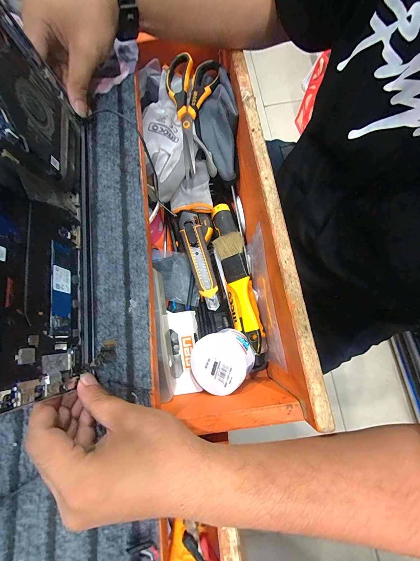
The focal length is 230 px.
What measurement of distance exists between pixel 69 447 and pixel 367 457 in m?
0.225

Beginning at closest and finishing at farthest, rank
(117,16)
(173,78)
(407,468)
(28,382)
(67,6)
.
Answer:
1. (28,382)
2. (407,468)
3. (67,6)
4. (117,16)
5. (173,78)

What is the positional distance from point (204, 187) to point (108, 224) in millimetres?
195

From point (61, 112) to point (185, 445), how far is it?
33.8 cm

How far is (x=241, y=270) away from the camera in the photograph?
349 mm

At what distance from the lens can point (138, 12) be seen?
0.270 meters

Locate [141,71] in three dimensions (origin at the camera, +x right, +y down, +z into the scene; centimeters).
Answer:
(-11.4, -35.0, 39.0)

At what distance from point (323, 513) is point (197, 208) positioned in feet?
1.280

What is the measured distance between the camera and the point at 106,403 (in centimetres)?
18.9

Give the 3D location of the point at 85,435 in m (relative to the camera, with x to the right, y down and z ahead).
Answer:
(-0.104, 0.130, 0.195)

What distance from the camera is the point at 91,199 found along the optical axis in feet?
0.899

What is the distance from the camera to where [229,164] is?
0.380m

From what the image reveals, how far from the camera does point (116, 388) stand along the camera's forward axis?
224mm

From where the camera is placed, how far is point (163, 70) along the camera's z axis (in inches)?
15.35

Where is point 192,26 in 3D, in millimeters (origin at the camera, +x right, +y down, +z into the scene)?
(-22, -319, 293)

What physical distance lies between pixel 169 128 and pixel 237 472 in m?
0.433

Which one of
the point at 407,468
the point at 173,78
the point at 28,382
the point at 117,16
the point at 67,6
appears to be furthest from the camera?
the point at 173,78

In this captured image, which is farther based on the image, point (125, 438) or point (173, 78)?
point (173, 78)

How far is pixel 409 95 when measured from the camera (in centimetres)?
17.6

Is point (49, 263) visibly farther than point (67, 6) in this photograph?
No

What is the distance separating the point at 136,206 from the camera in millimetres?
271

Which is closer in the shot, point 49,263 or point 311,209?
point 49,263
